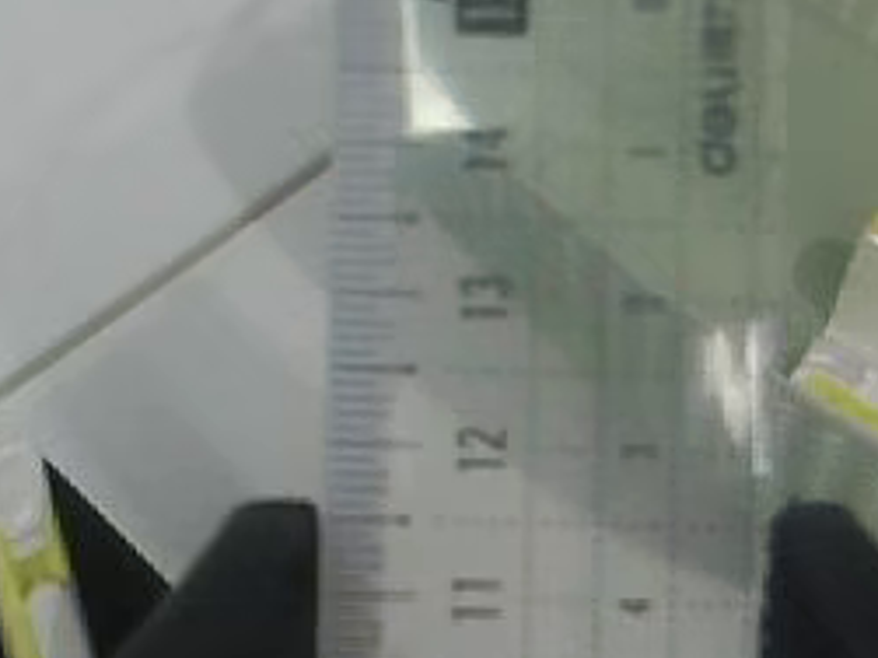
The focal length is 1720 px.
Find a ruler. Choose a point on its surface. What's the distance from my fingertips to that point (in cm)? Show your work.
Where the fingertips would meet: pixel (542, 629), depth ≈ 12.0 cm
Ruler: pixel (557, 148), depth ≈ 11.9 cm
Forward = object depth − fingertip depth = 11.9 − 12.0 = -0.1 cm
Right of the fingertips ≈ 0.1 cm
Down from the fingertips ≈ -3.4 cm
Total distance = √(forward² + right² + down²) = √((-0.1)² + 0.1² + (-3.4)²) = 3.4 cm
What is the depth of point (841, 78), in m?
0.48
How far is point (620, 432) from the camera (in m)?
0.12
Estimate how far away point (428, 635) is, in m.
0.12
